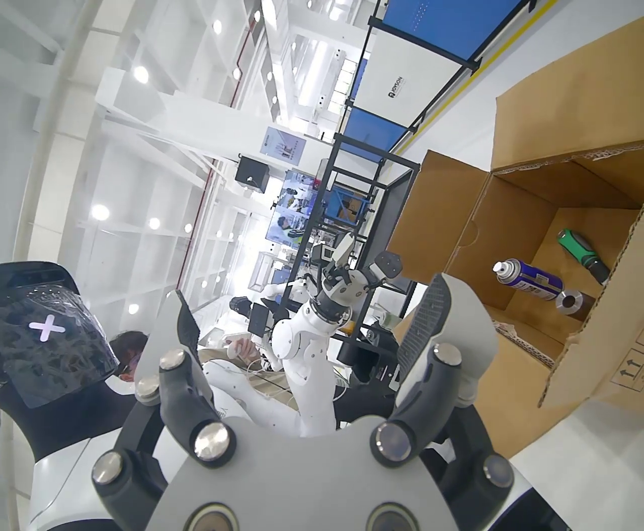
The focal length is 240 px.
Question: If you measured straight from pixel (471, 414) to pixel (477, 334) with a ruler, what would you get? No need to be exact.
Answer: 3 cm

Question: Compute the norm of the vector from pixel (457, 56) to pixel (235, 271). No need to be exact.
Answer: 584 cm

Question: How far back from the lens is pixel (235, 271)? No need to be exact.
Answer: 633 cm

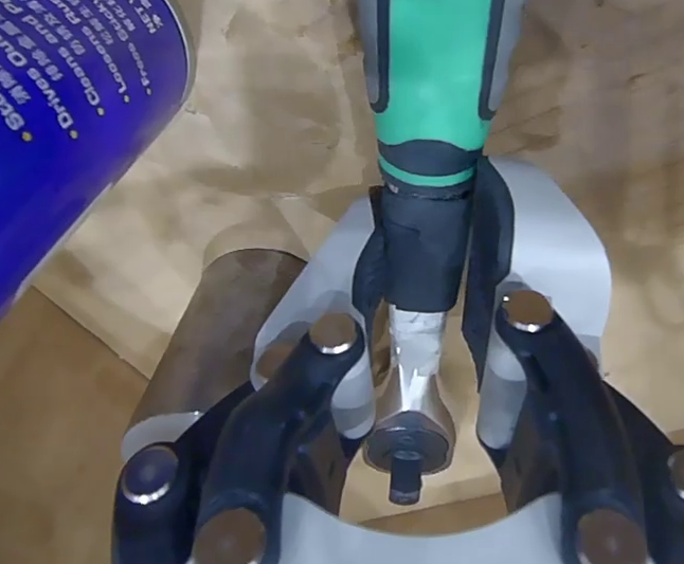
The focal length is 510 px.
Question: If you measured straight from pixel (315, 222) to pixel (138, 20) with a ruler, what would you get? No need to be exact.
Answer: 6 cm

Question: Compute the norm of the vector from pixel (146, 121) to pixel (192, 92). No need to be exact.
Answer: 2 cm

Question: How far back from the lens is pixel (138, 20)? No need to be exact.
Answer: 9 cm

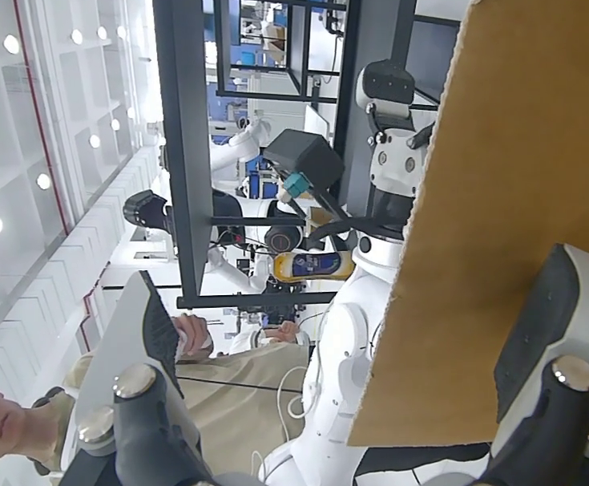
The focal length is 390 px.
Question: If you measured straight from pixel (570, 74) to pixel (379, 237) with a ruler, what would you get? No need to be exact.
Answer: 25 cm

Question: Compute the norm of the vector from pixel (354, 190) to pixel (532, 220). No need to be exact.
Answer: 73 cm

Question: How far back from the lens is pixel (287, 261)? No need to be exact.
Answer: 77 cm

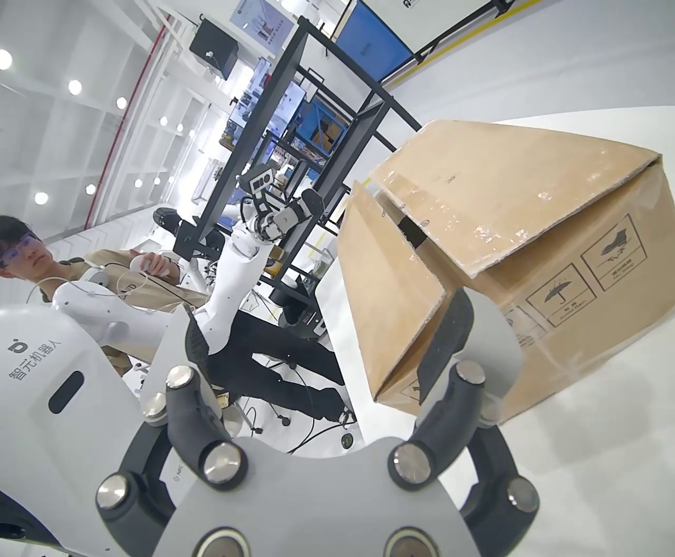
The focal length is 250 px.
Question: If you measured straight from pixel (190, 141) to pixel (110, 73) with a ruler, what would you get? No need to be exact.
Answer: 164 cm

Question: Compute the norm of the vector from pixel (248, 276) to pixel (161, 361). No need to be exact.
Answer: 55 cm

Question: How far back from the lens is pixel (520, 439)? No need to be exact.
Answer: 25 cm

